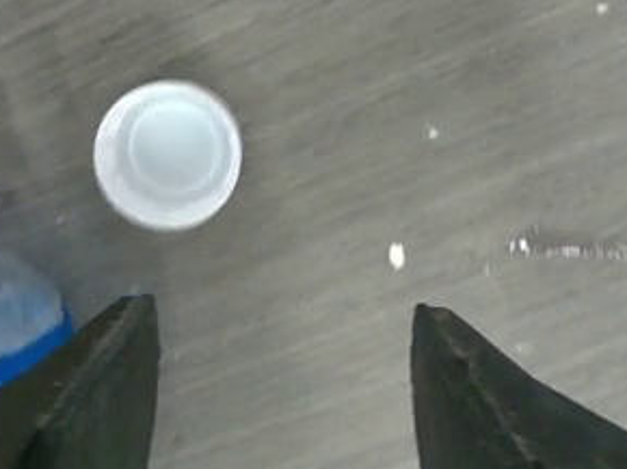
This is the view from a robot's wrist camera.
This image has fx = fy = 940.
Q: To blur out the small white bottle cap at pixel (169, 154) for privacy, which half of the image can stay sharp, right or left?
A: right
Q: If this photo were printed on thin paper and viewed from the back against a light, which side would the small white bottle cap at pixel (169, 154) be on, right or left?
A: right
